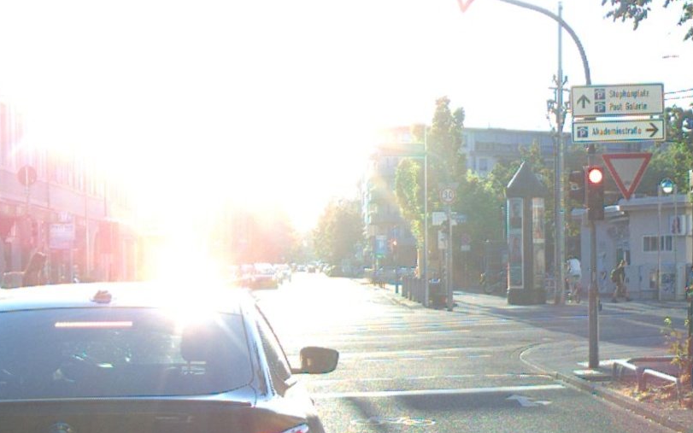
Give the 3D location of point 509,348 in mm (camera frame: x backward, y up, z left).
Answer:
(-26903, -2474, -3182)

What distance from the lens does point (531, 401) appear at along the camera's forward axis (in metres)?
16.5

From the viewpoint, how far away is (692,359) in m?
16.5

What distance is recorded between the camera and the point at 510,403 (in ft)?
53.7

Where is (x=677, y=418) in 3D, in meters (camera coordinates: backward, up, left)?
(-13.82, -1.98, -3.38)

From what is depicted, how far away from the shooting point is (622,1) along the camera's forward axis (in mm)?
15807

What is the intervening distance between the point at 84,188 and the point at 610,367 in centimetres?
4794

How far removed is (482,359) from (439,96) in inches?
1410

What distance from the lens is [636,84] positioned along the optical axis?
21685mm

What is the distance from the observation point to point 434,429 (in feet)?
44.6

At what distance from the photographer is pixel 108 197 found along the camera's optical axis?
75283 millimetres

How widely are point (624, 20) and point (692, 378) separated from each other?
13.9 feet

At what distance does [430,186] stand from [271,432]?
55256 mm

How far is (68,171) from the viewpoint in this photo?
62672mm

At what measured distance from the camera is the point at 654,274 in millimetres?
52700

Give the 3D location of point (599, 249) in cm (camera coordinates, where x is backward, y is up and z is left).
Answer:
(-6771, -153, -1251)
